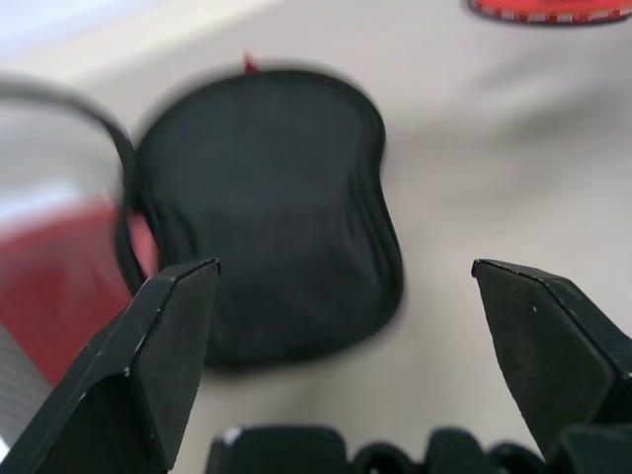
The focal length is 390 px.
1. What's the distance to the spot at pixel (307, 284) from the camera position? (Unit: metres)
0.200 m
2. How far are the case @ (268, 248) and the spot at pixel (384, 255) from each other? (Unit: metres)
0.064 m
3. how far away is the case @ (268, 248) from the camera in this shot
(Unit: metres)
0.215 m
